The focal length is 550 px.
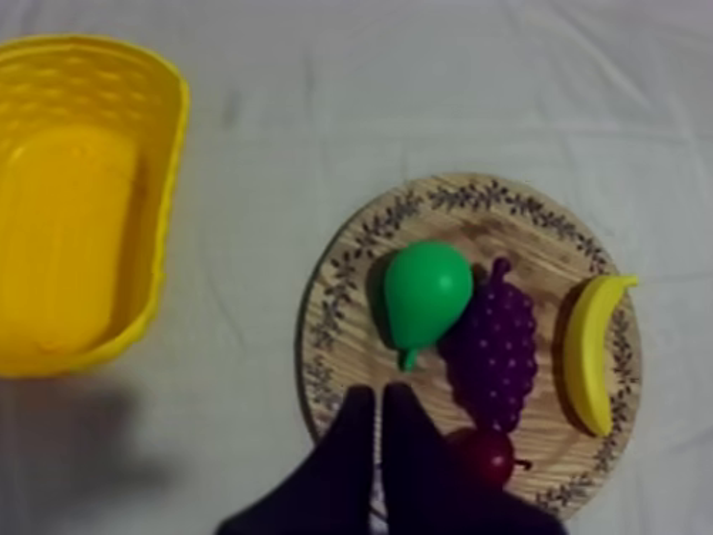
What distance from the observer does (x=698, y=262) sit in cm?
55.5

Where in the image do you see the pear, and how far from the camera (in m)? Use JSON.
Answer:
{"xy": [426, 292], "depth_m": 0.395}

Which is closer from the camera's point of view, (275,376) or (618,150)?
(275,376)

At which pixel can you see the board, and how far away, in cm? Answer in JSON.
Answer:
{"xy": [328, 313], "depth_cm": 42.4}

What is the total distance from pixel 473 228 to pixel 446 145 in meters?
0.09

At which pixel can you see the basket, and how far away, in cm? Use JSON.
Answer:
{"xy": [29, 199], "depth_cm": 39.3}

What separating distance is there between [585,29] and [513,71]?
0.546ft

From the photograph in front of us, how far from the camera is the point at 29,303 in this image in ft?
1.22

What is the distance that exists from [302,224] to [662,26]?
25.08 inches

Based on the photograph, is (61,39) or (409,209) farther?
(409,209)

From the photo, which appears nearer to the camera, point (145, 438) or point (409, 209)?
point (145, 438)

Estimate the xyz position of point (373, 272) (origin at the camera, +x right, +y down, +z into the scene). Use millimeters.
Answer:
(14, 4, 445)

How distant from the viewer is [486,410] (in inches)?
16.26

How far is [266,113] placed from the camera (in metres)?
0.47

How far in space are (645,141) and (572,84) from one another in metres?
0.11

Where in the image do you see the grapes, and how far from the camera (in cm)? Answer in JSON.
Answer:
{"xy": [495, 349], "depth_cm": 40.8}

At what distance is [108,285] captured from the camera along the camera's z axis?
39.5 centimetres

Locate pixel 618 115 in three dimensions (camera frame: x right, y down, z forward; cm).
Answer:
(31.0, -18.1, 58.4)

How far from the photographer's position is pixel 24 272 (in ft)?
1.24

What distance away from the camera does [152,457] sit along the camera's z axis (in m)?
0.37

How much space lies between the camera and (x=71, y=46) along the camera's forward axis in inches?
13.13
